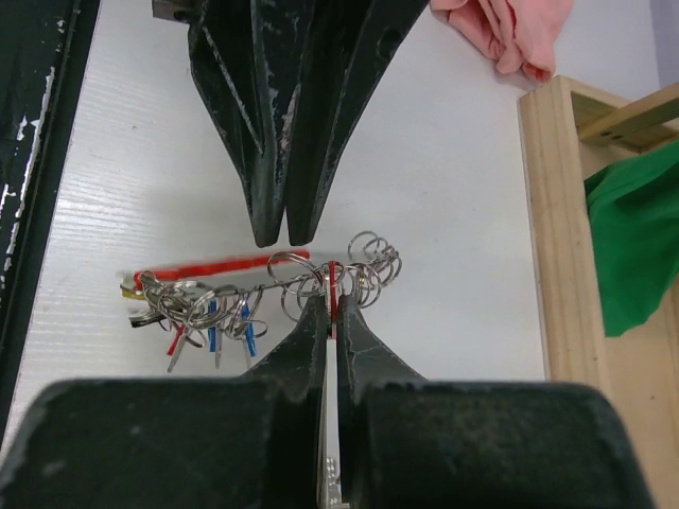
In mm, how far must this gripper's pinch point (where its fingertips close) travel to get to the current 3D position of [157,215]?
166

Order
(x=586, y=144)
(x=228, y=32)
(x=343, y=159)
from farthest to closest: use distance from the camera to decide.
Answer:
(x=586, y=144) → (x=343, y=159) → (x=228, y=32)

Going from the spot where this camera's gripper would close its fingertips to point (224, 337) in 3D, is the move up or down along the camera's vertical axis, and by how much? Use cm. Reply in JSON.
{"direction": "down", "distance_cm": 3.6}

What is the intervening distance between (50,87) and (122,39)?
5.7 cm

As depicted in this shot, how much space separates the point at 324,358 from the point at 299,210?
0.266ft

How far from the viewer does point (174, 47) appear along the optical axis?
0.941ft

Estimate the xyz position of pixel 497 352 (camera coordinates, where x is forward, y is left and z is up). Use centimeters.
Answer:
(37.3, -14.3, -8.7)

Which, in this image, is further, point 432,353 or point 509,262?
point 509,262

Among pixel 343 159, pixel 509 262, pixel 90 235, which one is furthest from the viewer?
pixel 509 262

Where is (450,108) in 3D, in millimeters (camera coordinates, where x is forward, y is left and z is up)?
(400, -108, 143)

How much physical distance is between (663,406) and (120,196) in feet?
1.910

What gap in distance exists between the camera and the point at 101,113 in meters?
0.258

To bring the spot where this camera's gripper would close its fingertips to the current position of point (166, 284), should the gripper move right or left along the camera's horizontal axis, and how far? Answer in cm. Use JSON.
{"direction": "left", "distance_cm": 10.2}

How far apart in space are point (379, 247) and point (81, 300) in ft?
0.681

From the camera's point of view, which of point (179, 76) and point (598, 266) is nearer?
point (179, 76)

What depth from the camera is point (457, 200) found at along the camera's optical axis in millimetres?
382

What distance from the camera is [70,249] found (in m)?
0.238

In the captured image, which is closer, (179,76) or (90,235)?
(90,235)

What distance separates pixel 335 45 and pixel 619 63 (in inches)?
24.16

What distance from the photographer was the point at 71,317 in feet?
0.764

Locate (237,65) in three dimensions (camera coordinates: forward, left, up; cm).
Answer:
(13.9, 3.4, 6.4)

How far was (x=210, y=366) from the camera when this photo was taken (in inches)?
10.30

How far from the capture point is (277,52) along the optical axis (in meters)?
0.115

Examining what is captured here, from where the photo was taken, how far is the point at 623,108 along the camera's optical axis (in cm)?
43.6

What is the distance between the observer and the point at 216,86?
0.157 metres

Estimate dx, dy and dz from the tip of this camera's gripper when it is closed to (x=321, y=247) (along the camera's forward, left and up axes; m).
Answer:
(0.162, 0.011, 0.023)

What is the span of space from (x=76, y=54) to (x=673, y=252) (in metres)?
0.571
